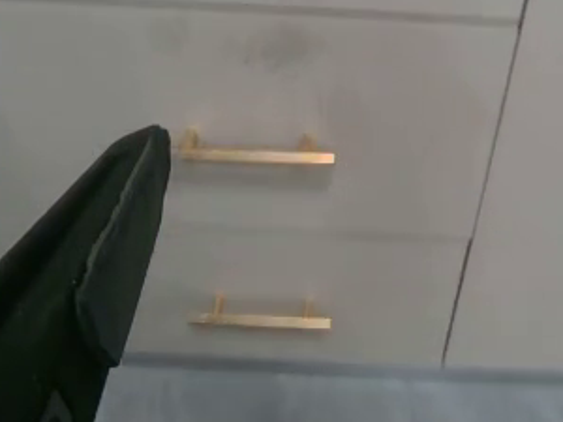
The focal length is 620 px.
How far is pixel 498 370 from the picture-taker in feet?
2.646

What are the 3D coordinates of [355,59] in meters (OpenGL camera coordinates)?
(0.059, 0.120, -0.471)

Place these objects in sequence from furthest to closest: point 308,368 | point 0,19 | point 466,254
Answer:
point 308,368 → point 466,254 → point 0,19

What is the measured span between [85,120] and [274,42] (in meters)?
0.184

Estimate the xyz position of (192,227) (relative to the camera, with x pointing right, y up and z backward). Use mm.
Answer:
(-87, -15, -631)

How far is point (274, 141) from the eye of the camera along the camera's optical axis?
1.765 ft

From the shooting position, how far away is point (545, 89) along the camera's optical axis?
0.476 meters

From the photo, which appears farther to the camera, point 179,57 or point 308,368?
point 308,368

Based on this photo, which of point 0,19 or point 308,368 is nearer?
point 0,19

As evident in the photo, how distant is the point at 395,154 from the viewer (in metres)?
0.540

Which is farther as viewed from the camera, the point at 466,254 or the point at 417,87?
the point at 466,254

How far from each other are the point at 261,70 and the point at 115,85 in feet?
0.396

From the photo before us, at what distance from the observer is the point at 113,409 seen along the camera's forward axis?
0.829 meters

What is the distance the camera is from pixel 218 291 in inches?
28.02

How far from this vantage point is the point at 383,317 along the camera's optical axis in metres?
0.730

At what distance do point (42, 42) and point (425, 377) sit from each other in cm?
61.4

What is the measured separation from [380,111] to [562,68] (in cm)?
15.2

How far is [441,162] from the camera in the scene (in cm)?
54.1

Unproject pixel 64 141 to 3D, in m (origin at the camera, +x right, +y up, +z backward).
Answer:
(-0.187, 0.062, -0.557)

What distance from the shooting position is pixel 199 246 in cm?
65.3

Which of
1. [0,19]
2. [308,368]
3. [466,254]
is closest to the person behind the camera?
[0,19]

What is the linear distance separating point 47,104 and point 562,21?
42.0 cm

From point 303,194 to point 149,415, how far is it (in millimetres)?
405
